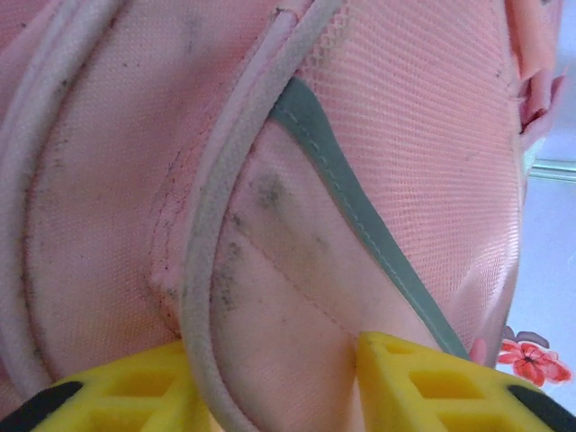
Pixel <468, 264> vs pixel <549, 314>, which is nearer the lens?
Pixel <468, 264> is closest.
Pixel <219, 313> vs pixel <405, 283>, which is nearer the lens?
Pixel <219, 313> is closest.
Pixel <527, 315> vs pixel <326, 327>, which is nearer the lens?
Pixel <326, 327> is closest.
distance from pixel <326, 327> to pixel <364, 195>?
Straight line: 1.5 inches.
Could you estimate how far pixel <364, 195> is from the camera?
4.0 inches, roughly.
How far from pixel <405, 283> is pixel <527, 315>?
27.3 inches or so.
